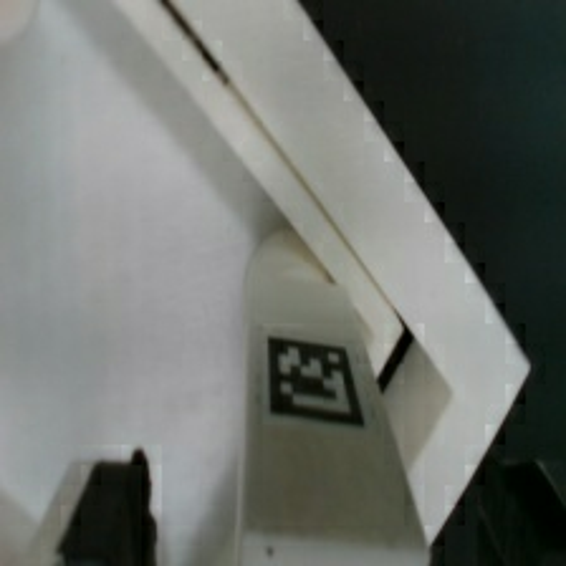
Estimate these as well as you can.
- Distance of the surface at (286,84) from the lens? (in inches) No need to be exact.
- I'd estimate 4 in.
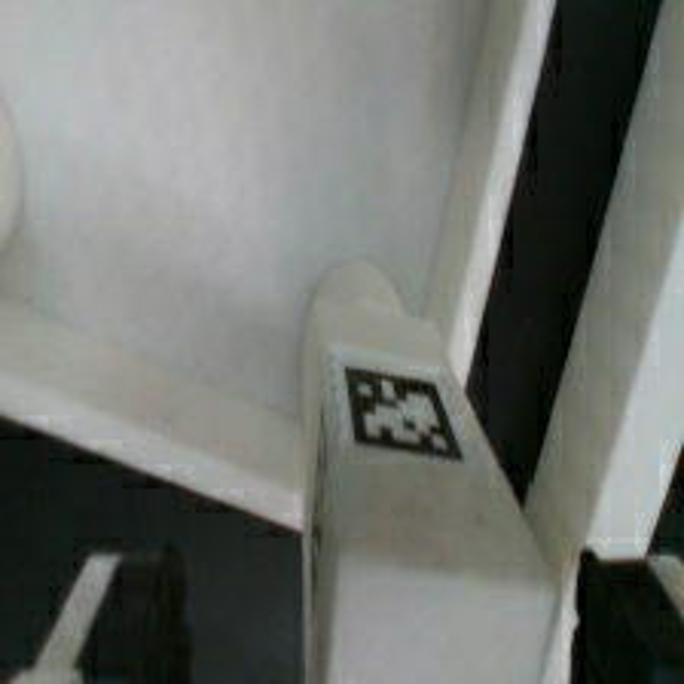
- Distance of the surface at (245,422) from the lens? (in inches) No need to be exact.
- I'd estimate 6 in.
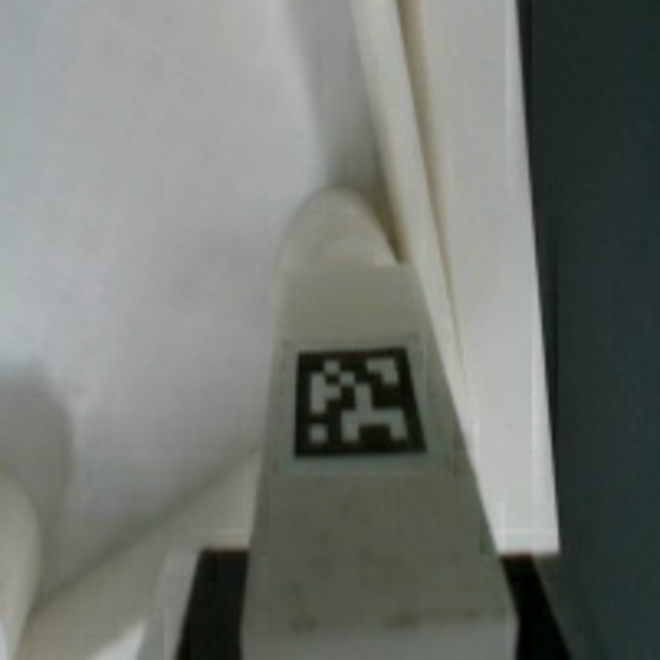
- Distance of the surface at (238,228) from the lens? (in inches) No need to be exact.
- I'd estimate 6 in.
